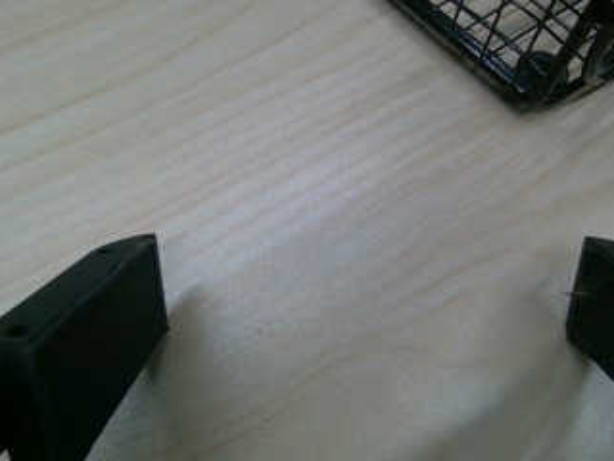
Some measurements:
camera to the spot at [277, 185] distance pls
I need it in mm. approx. 116 mm
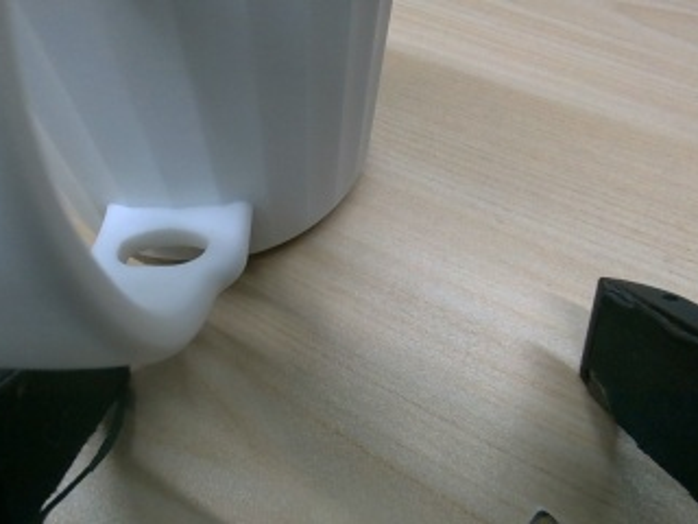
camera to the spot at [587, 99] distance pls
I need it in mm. approx. 149 mm
